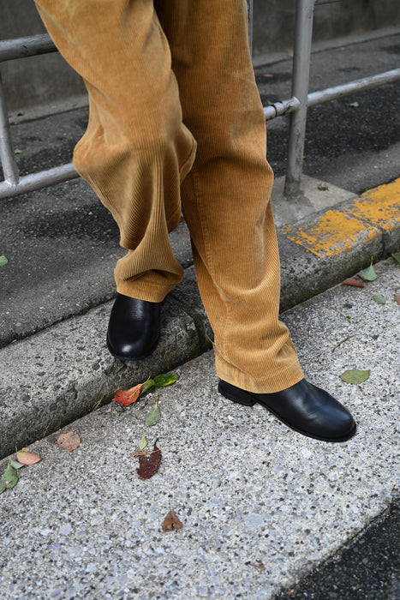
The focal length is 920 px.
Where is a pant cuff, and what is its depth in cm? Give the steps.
Location: (260, 382)
Edges: (217, 374), (303, 378)
Apparent span = √((303 - 217)² + (378 - 374)²) = 86 px
Real span ≈ 16.4 cm
Depth = focal length · real span / apparent span = 920 · 16.4 / 86 = 175.4 cm
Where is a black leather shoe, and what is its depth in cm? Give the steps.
Location: (301, 410)
Edges: (218, 386), (355, 427)
Apparent span = √((355 - 218)² + (427 - 386)²) = 143 px
Real span ≈ 27.0 cm
Depth = focal length · real span / apparent span = 920 · 27.0 / 143 = 173.7 cm
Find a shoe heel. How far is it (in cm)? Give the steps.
Location: (235, 394)
Edges: (218, 385), (254, 404)
Apparent span = √((254 - 218)² + (404 - 385)²) = 41 px
Real span ≈ 8.0 cm
Depth = focal length · real span / apparent span = 920 · 8.0 / 41 = 179.5 cm
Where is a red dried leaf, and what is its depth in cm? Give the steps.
Location: (149, 464)
Edges: (140, 478), (158, 448)
Apparent span = √((158 - 140)² + (478 - 448)²) = 35 px
Real span ≈ 6.5 cm
Depth = focal length · real span / apparent span = 920 · 6.5 / 35 = 170.9 cm
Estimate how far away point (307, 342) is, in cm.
197.0
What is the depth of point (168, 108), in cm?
144.5
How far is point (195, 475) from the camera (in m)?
1.672
